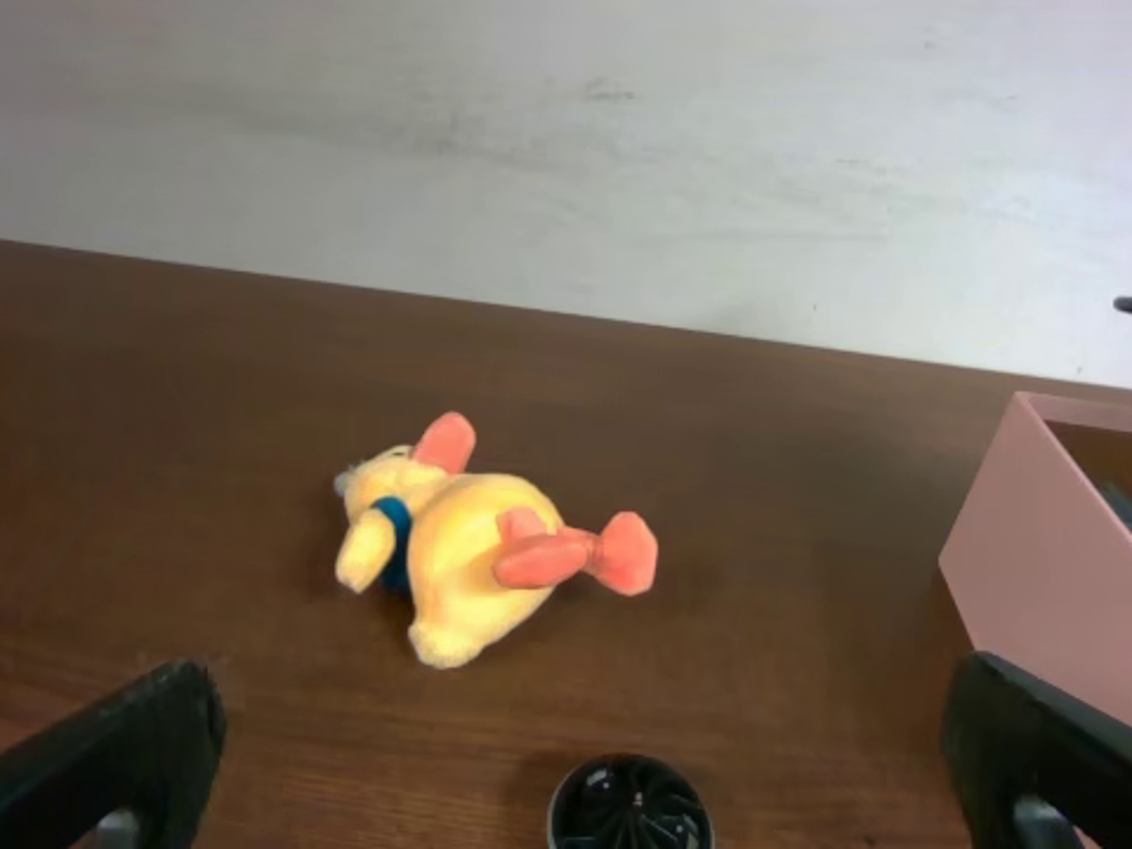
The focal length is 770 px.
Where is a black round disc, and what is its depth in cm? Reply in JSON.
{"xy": [623, 803], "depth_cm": 24.2}
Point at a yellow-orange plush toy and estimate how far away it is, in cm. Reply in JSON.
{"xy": [461, 538], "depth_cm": 29.8}
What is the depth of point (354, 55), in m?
0.538
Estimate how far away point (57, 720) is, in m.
0.269
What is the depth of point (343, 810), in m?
0.253
